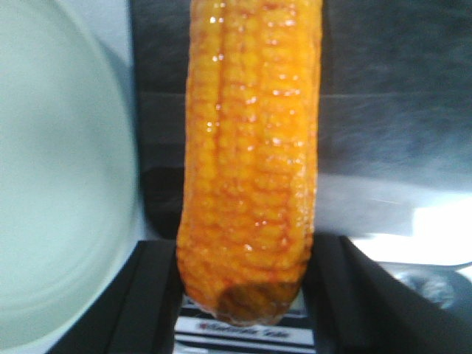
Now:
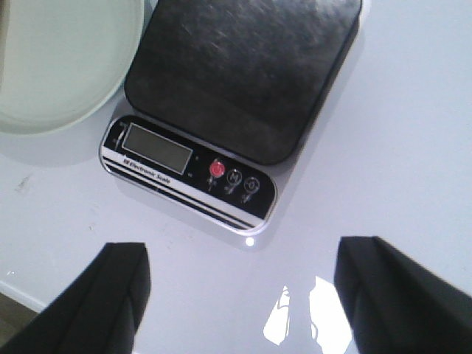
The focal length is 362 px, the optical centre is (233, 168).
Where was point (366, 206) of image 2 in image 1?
out of view
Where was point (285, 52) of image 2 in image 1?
[424, 48]
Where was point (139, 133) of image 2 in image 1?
hidden
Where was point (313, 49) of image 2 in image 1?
out of view
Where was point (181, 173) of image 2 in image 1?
[298, 316]
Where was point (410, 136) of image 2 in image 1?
out of view
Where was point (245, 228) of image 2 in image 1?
out of view
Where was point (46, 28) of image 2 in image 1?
out of view
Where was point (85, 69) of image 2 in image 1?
[64, 197]
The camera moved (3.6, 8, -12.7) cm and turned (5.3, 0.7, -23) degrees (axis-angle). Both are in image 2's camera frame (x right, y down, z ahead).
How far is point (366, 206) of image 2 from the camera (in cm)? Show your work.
In image 1: out of view, so can't triangulate
Estimated depth ≈ 28.4 cm
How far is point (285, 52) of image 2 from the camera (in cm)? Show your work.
In image 1: (424, 48)
Lens distortion: small
Without the rotation = (424, 48) rotated by (-5.3, -0.7, 23) degrees = (440, 164)
Shift in x = 440 − 285 = 155 px
Pixels from centre = 440 − 233 = 207 px
Depth = (focal length × move right − pixels from centre × move ahead) / shift = (362 × 3.6 − 207 × (-12.7)) / 155 = (1303.2 − (-2628.9)) / 155 = 3932.1 / 155 = 25.4 cm
